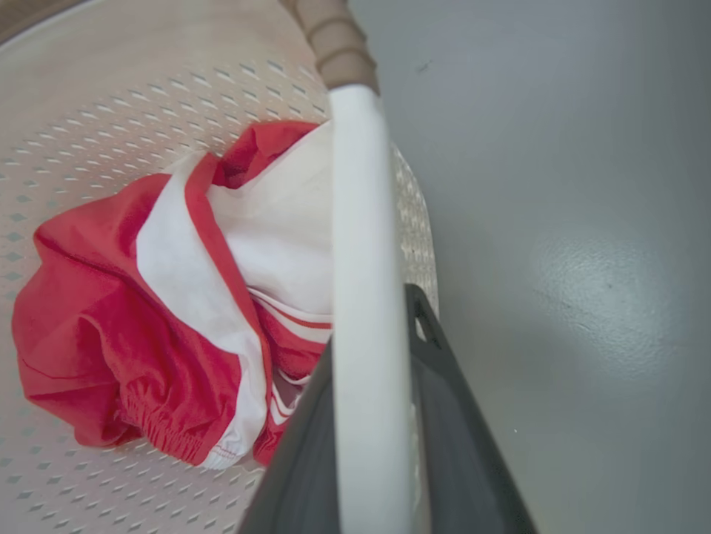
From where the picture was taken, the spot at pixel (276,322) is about 0.164m away.
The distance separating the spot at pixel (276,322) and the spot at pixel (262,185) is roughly 0.060m.
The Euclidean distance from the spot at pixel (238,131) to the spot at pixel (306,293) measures 0.079m.
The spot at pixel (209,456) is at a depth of 0.181m.
